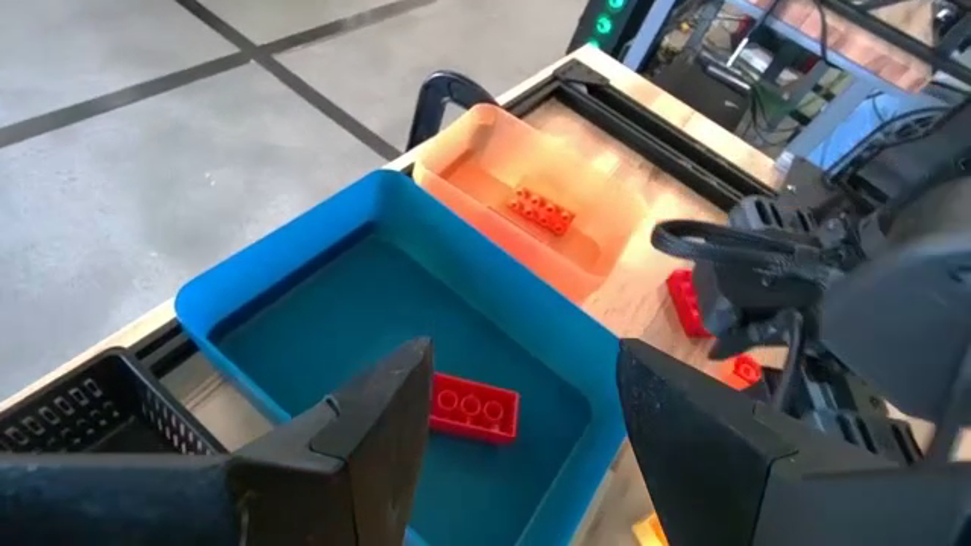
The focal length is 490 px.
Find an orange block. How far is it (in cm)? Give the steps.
Pixel: (540, 213)
Opposite edges: (513, 196), (569, 227)
Apparent size = sqrt((569 - 513)**2 + (227 - 196)**2) = 64 px
True size ~ 6.3 cm
Depth = focal length * true size / apparent size = 490 * 6.3 / 64 = 48.2 cm
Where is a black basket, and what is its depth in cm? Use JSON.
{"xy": [69, 413], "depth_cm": 25.4}
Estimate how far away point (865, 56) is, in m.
1.30
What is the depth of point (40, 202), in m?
1.33
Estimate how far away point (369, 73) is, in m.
2.15
